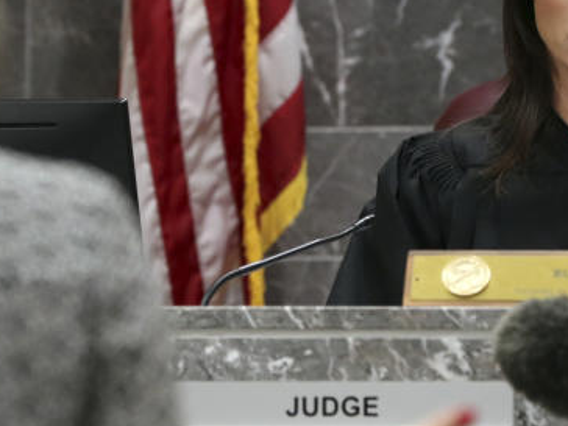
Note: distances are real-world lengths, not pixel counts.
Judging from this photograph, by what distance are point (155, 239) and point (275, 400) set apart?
4733mm

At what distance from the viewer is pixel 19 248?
2664 mm

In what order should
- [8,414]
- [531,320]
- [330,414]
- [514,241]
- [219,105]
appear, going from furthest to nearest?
[219,105]
[514,241]
[330,414]
[531,320]
[8,414]

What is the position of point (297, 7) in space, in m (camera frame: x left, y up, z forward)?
(-0.03, 0.53, 11.03)

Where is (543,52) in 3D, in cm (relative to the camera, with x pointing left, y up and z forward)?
(-47, 29, 770)

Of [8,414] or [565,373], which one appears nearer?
[8,414]

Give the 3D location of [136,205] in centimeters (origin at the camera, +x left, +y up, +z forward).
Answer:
(23, 1, 654)

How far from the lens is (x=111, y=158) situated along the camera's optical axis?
6.48m

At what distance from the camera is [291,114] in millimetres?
10407

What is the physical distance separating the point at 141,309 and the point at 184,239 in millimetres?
7479

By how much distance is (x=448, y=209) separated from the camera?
24.8 feet

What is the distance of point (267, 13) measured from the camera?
10391mm

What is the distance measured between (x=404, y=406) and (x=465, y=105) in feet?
10.6

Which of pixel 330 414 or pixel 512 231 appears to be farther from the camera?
pixel 512 231

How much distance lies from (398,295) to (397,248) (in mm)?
136

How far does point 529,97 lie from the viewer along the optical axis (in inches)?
300

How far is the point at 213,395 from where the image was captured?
5432 millimetres

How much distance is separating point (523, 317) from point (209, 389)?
1002mm

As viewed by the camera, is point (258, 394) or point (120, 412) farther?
point (258, 394)

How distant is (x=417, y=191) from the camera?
25.0 ft

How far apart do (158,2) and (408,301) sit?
177 inches

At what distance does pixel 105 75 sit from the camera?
11064 millimetres

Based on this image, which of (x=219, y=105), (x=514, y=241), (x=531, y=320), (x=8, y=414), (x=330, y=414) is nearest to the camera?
(x=8, y=414)
